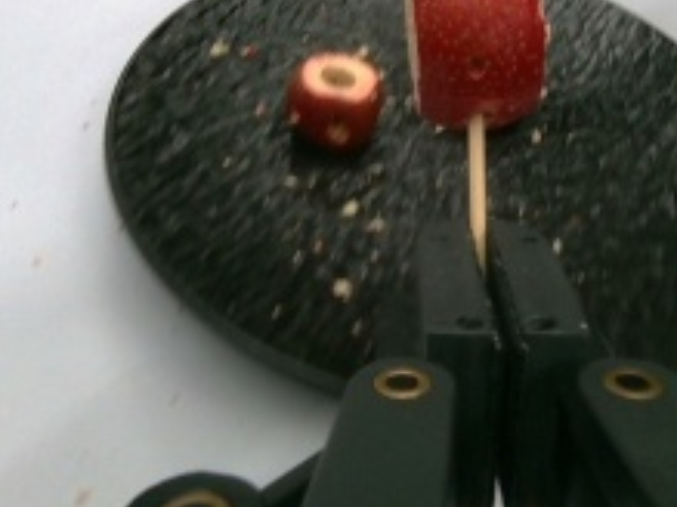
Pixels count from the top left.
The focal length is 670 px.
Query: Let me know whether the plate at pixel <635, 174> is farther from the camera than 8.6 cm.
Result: yes
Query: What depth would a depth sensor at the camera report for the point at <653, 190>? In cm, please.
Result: 20.6 cm
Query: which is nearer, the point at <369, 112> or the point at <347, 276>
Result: the point at <347, 276>
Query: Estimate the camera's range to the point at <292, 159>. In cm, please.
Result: 20.9 cm
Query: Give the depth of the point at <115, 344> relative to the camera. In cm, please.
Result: 17.7 cm
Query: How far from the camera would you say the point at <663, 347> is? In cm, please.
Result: 16.0 cm
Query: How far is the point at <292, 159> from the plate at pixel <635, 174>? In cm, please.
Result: 11.2 cm
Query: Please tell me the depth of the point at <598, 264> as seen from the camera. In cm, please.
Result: 18.7 cm
